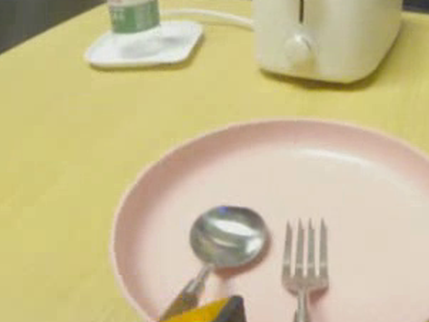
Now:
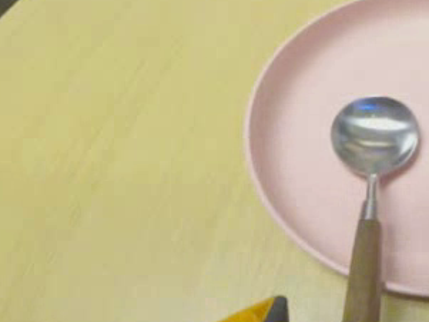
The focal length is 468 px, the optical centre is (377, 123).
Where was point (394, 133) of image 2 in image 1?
[243, 237]
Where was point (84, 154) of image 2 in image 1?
out of view
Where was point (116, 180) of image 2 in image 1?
[15, 236]
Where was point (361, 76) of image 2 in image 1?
[232, 186]
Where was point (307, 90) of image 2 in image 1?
[184, 192]
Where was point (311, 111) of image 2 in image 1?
[182, 209]
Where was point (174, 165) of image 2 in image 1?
[63, 235]
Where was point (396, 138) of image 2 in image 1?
[244, 241]
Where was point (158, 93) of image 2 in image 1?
[70, 174]
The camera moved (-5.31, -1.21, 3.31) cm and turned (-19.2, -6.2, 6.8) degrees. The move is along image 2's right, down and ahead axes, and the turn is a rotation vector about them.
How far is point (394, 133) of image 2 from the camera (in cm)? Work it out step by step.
In image 1: (243, 237)
Lens distortion: too large to triangulate
Depth by eye ≈ 23.9 cm
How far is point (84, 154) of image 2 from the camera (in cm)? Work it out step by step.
In image 1: out of view, so can't triangulate
Depth by eye ≈ 26.8 cm
